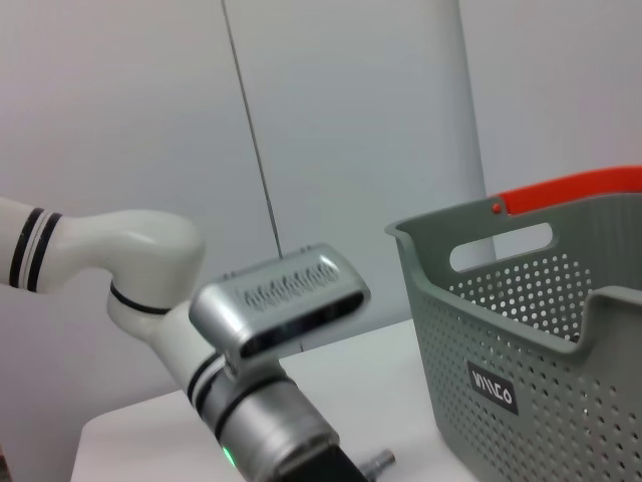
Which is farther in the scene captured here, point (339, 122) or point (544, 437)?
point (339, 122)

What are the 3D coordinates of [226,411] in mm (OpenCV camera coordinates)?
(-71, 118, 431)

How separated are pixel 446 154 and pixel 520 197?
302mm

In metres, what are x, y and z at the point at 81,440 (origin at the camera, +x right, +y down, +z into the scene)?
(-0.290, 0.232, 0.725)

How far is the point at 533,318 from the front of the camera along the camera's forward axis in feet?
2.007

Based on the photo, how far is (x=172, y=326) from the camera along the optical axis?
19.61 inches

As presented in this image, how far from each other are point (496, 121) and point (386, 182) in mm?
176

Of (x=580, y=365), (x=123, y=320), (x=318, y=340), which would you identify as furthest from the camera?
(x=318, y=340)

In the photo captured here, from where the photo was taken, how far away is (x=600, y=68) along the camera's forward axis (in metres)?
0.725

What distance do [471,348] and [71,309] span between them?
22.08 inches

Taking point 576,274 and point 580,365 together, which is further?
point 576,274

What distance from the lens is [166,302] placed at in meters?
0.513

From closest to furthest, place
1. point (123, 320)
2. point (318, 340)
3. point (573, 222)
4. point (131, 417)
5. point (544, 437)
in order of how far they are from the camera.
point (544, 437) < point (123, 320) < point (573, 222) < point (131, 417) < point (318, 340)

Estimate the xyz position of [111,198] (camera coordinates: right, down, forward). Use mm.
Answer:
(-273, -57, 776)

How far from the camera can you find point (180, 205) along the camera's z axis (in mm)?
797

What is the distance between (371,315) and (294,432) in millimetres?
486

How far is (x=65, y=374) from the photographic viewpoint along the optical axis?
0.796m

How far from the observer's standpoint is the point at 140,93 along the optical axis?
2.500 feet

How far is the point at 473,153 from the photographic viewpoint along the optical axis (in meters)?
0.889

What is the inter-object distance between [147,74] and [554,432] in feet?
2.053

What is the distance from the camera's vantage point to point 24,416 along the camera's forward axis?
79.3cm

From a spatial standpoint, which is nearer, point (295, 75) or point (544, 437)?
point (544, 437)

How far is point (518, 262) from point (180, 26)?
1.618 ft
